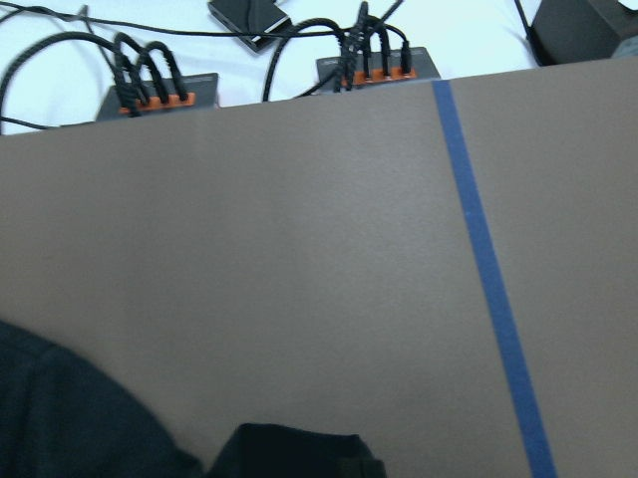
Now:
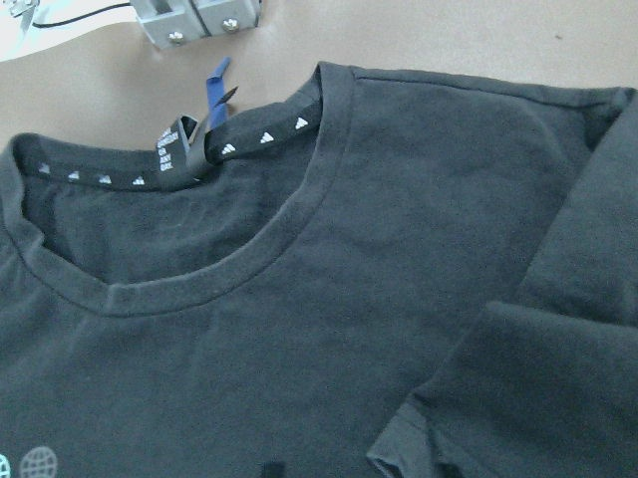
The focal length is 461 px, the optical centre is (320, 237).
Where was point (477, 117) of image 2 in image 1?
out of view
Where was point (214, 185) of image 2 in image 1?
out of view
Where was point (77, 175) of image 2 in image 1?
out of view
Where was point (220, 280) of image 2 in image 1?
out of view
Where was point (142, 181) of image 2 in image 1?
out of view
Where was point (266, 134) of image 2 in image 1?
out of view
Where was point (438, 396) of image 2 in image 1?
out of view
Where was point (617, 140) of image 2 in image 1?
out of view
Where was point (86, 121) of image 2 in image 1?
out of view
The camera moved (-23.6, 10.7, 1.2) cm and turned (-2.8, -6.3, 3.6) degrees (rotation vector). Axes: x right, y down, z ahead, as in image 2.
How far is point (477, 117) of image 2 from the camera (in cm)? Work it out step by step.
Same point in image 1: out of view, so can't triangulate
Depth by eye: about 22.0 cm
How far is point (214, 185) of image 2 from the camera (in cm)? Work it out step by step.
Same point in image 1: out of view, so can't triangulate
Depth by eye: about 23.1 cm
